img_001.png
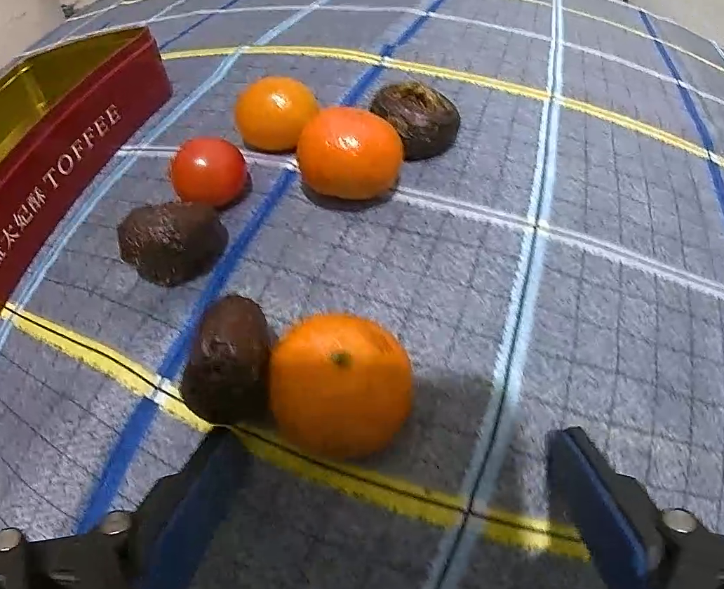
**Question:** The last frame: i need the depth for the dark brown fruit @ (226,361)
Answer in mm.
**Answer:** 102

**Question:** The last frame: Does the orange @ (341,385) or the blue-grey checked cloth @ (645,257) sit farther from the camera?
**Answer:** blue-grey checked cloth

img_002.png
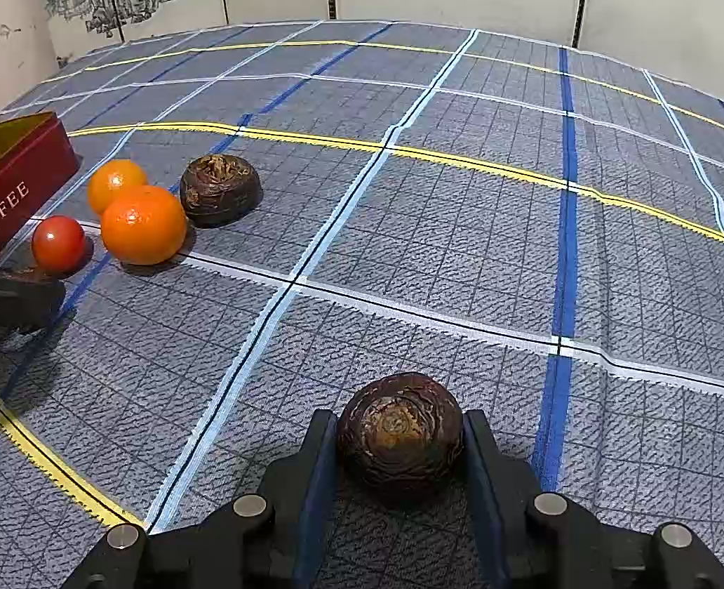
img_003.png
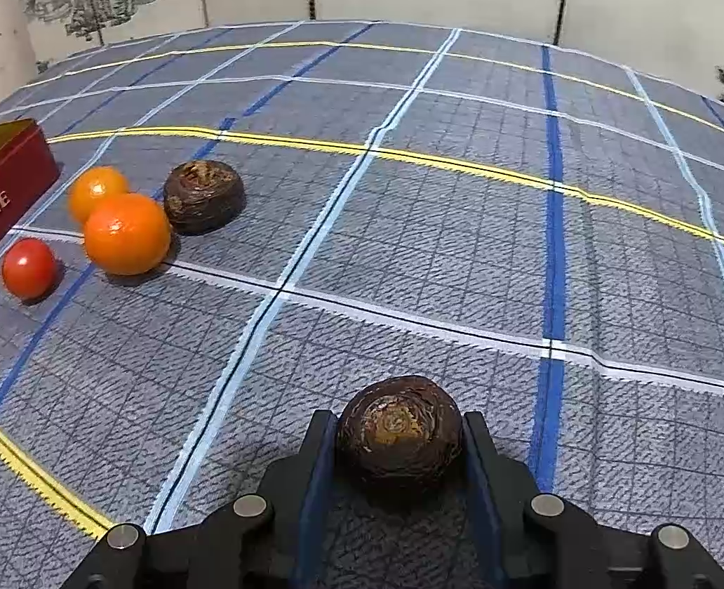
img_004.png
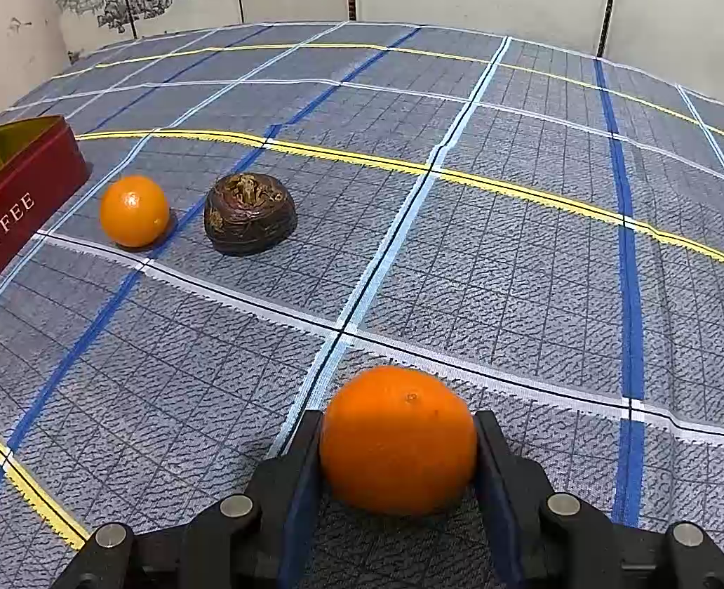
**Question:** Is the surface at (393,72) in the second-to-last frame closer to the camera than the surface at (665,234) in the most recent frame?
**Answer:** nope

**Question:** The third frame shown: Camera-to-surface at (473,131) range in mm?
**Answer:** 250

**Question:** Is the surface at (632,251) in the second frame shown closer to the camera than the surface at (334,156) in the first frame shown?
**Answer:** nope

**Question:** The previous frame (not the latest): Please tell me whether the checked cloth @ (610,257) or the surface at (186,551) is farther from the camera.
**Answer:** checked cloth @ (610,257)

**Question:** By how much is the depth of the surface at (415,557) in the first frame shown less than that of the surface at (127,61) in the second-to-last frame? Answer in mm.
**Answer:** 373

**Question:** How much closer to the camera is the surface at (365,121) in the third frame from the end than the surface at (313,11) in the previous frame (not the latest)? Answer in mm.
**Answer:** 504

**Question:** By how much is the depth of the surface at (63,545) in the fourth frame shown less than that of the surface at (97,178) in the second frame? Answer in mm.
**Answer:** 95

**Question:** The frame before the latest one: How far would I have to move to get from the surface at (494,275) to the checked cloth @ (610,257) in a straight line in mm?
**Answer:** 60

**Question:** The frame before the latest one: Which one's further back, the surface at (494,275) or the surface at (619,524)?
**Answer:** surface at (494,275)

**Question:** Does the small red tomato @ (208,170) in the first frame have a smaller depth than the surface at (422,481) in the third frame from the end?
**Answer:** nope

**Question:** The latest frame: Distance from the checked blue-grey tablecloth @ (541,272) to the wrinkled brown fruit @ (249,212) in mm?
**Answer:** 122

